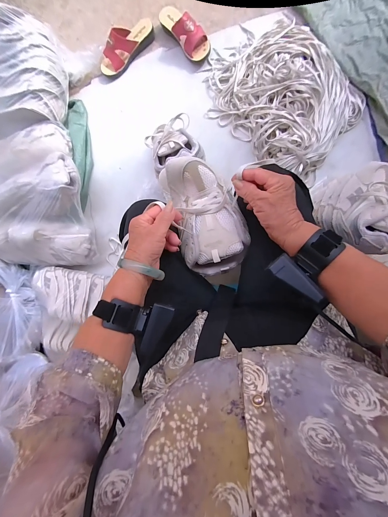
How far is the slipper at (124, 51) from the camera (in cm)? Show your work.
Edge pixels: (150, 19), (101, 71)
Actual span across the view ≈ 24.9 cm
Span in the image = √((150 − 101)² + (71 − 19)²) = 71 px
Focal length ≈ 230 px
Depth = focal length × actual span / span in the image = 230 × 24.9 / 71 = 80.7 cm
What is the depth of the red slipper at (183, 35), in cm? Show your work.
Edge pixels: (164, 7), (205, 58)
Actual span across the view ≈ 22.1 cm
Span in the image = √((205 − 164)² + (58 − 7)²) = 65 px
Depth = focal length × actual span / span in the image = 230 × 22.1 / 65 = 78.2 cm
